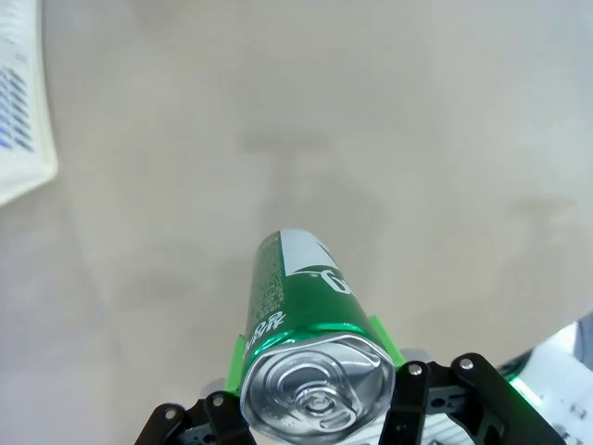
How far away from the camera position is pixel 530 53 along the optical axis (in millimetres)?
293

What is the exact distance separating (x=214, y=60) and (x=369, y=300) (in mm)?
260

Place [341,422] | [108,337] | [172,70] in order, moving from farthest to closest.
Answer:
[108,337] > [172,70] > [341,422]

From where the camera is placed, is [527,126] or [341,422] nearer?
[341,422]

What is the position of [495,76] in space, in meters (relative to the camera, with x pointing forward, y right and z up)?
(0.292, 0.223, 0.167)

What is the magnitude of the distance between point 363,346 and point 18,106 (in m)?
0.312

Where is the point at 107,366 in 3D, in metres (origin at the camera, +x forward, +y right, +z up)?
(0.285, -0.184, -0.138)

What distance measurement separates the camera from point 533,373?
0.466 meters

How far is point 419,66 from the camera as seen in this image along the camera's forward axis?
0.915 feet

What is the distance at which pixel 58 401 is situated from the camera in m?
0.281

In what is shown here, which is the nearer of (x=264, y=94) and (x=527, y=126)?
(x=264, y=94)

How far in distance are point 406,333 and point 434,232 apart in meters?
0.109

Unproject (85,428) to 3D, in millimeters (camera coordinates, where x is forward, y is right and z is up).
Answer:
(291, -239, -232)

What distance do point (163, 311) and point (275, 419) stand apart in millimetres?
217

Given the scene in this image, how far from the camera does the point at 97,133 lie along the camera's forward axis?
0.248 meters

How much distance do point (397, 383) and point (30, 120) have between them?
0.333m

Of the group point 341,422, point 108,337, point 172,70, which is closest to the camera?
point 341,422

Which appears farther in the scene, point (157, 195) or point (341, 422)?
point (157, 195)

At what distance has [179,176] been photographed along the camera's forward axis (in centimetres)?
26.7

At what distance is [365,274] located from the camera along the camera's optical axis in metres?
0.308

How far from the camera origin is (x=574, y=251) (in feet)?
1.174

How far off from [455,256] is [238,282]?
22.0 centimetres

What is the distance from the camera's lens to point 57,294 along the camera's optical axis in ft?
0.871
